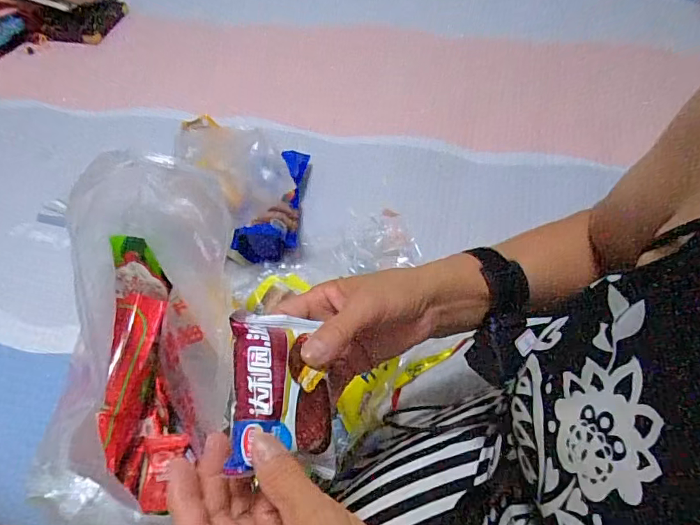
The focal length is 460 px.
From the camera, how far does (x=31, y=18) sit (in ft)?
3.51

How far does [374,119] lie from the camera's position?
4.653ft

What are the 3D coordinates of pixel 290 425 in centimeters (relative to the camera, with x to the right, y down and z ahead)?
(-3.5, 9.7, 27.4)

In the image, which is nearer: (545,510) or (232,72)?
(545,510)

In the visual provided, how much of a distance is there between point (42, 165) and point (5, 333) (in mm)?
342

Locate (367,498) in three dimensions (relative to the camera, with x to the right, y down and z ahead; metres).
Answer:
(0.016, 0.220, 0.429)

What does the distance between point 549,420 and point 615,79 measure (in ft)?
4.49

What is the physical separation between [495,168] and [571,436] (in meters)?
0.60

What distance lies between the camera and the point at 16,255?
716 millimetres

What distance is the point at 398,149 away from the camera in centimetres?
79.4

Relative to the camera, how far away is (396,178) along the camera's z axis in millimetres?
771

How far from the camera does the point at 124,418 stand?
495mm

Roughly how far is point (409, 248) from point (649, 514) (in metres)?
0.49

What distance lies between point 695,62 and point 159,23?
1.46m

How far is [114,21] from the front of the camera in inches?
43.88

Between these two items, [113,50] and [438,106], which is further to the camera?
[438,106]

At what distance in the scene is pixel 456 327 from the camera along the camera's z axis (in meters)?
0.37

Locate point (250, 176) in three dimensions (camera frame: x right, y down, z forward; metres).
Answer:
(-0.144, -0.124, 0.667)

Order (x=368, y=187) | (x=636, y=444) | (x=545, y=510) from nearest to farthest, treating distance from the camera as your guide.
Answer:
1. (x=636, y=444)
2. (x=545, y=510)
3. (x=368, y=187)

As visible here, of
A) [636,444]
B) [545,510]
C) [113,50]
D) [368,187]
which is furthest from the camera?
[113,50]

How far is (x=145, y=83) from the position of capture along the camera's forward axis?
1219mm

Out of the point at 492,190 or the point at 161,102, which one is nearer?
the point at 492,190

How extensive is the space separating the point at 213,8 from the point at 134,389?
1.25 meters
